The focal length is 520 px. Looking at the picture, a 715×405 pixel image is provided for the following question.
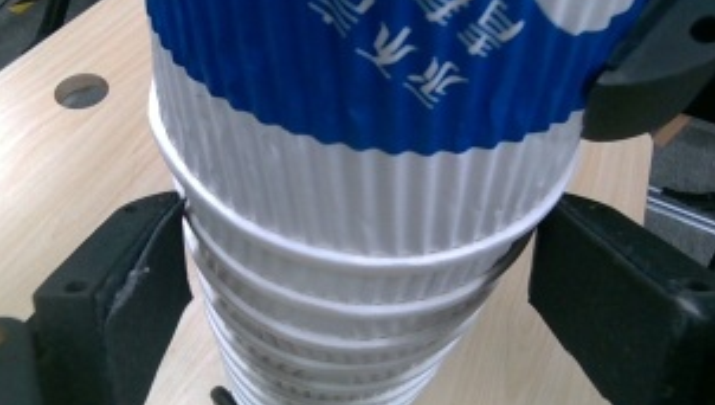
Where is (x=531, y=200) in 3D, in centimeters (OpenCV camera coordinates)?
(2.5, 0.0, 7.7)

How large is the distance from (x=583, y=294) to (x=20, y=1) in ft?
5.94

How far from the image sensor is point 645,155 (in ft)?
1.71

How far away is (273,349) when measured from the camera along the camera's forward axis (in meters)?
0.12

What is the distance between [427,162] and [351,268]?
1.9 centimetres

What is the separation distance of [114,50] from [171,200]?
0.49 meters

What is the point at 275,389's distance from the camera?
144 millimetres

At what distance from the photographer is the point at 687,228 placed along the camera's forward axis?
4.337 feet

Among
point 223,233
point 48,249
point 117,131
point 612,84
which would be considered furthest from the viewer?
point 117,131

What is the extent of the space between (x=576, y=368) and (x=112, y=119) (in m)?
0.43

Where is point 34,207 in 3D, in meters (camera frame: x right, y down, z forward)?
(-0.256, 0.004, 0.384)

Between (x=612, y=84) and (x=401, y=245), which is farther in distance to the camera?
(x=401, y=245)

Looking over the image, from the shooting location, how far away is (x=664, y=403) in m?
0.07

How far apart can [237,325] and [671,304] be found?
0.09 metres

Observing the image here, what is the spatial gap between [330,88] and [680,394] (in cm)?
6.0

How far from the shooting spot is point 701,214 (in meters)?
1.35

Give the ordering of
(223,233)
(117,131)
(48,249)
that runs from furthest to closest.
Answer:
(117,131) → (48,249) → (223,233)

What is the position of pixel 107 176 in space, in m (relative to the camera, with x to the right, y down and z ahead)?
(-0.209, -0.022, 0.412)

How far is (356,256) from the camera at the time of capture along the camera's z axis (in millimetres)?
78

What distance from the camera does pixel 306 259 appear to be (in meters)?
0.08

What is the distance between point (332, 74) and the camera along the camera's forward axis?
0.06 metres

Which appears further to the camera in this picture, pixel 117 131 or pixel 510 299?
pixel 117 131
